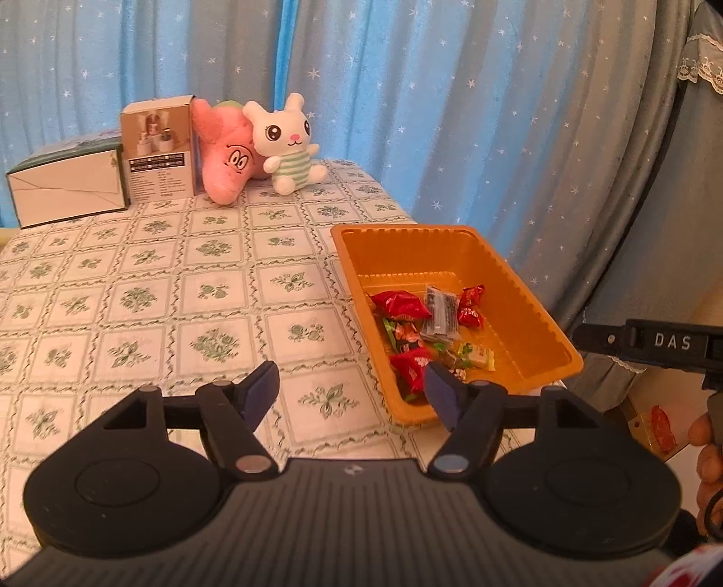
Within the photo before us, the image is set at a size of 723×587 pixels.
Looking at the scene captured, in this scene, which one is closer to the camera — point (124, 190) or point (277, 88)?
point (124, 190)

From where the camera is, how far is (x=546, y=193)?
38.24 inches

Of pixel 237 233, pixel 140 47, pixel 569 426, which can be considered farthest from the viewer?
pixel 140 47

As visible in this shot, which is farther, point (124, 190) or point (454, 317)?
point (124, 190)

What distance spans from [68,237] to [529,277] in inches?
53.60

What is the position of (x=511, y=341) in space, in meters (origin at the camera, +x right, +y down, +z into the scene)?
(0.192, 0.067, 0.374)

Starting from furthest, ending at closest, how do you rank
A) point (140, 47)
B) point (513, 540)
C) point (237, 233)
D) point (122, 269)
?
point (140, 47) > point (237, 233) > point (122, 269) > point (513, 540)

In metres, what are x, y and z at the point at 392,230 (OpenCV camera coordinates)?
(0.052, -0.072, 0.440)

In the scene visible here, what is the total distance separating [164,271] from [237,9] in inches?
24.00

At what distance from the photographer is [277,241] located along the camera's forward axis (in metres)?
0.49

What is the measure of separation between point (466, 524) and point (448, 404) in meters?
0.07

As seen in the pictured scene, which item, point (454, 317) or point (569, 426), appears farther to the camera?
point (454, 317)

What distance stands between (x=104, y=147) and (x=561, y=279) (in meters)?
1.39

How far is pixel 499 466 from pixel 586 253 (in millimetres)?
1292

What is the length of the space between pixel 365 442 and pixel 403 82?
2.699ft

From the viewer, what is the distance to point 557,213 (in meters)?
0.98

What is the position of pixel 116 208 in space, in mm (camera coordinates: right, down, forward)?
(-444, -145, 511)

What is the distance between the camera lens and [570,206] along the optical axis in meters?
0.94

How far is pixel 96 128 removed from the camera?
67.4cm

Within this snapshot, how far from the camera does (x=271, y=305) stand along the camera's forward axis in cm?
39.2

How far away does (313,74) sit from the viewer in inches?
26.46

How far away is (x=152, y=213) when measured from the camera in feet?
1.71

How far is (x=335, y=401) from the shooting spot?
1.002ft
